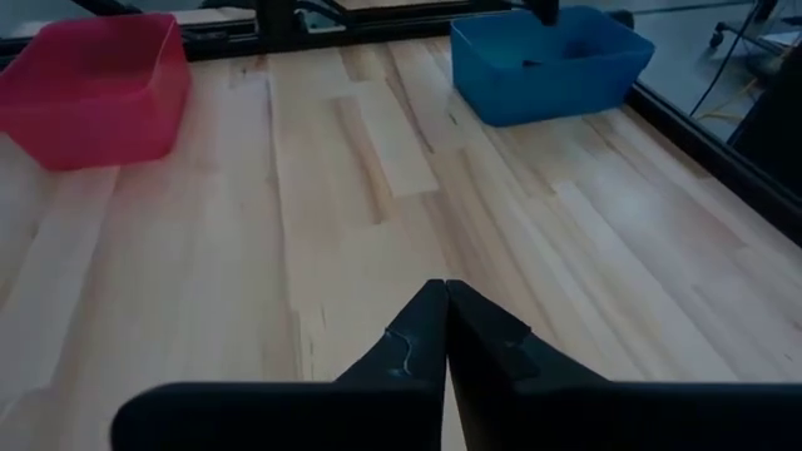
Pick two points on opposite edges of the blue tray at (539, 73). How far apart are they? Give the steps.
Physical size ≈ 20.3 cm
Edges: (454, 77), (653, 46)
Size in pixels = sqrt((653 - 454)^2 + (77 - 46)^2) = 201 px
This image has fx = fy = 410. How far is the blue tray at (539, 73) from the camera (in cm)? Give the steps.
Distance from the camera = focal length * physical size / size in pixels = 410 * 20.3 / 201 = 41.4 cm
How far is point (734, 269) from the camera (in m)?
0.30
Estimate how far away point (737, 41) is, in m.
2.36
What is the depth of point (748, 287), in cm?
28.8
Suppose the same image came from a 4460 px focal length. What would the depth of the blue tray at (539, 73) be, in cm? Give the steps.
Distance from the camera = focal length * physical size / size in pixels = 4460 * 20.3 / 201 = 450.4 cm
